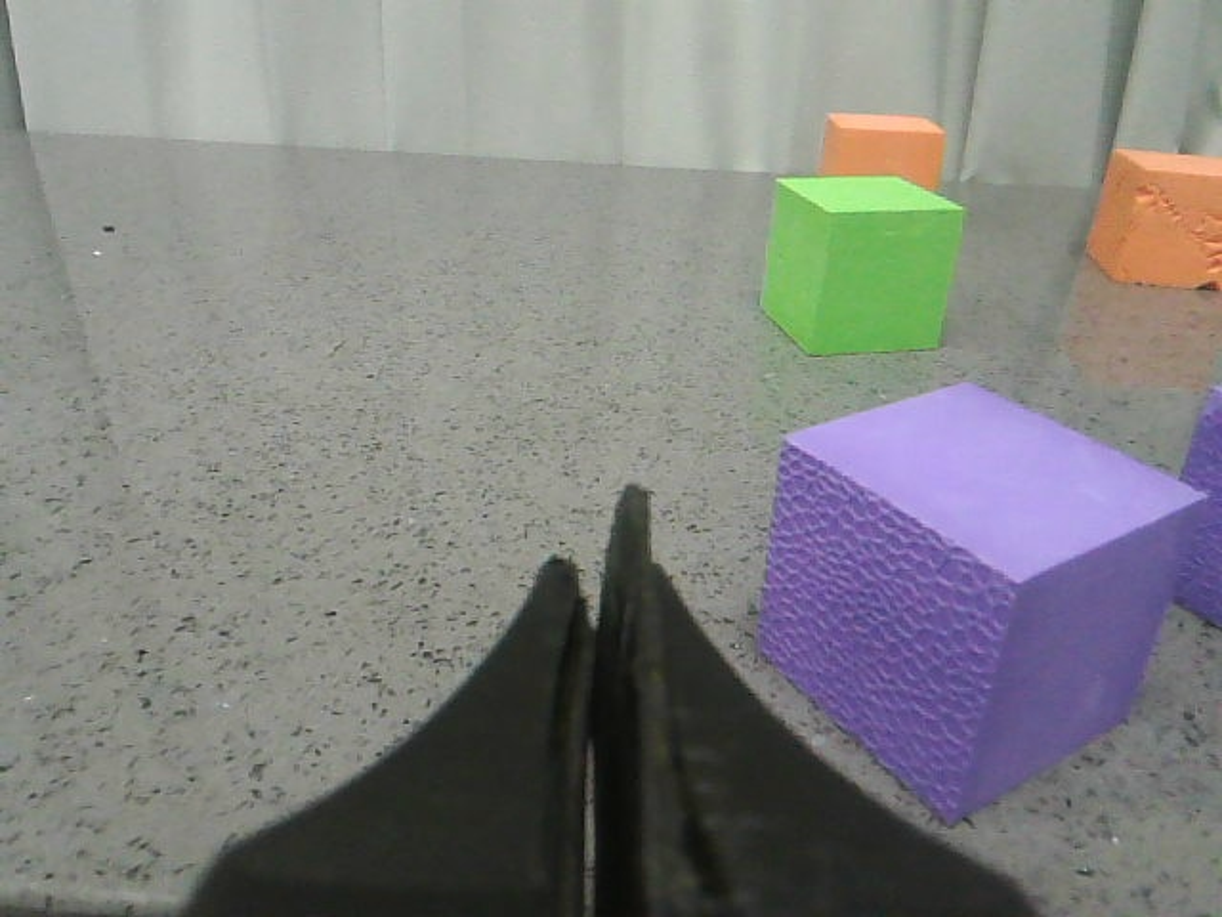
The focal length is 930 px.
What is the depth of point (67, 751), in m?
0.192
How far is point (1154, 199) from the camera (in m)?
0.483
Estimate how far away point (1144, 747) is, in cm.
20.4
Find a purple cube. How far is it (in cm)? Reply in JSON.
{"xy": [969, 583], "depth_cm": 16.8}
